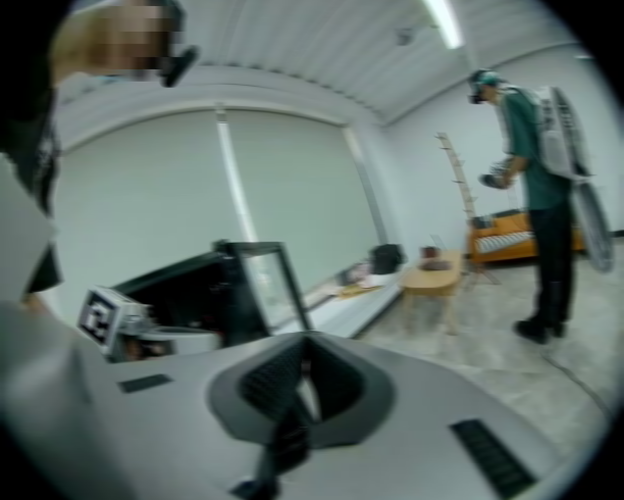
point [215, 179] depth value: 3.3 ft
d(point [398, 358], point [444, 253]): 6.4 ft
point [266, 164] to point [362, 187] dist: 4.2 ft
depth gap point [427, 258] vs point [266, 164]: 0.7 ft
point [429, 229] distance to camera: 7.5 ft
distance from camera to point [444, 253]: 4.6 ft
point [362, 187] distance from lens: 6.4 ft
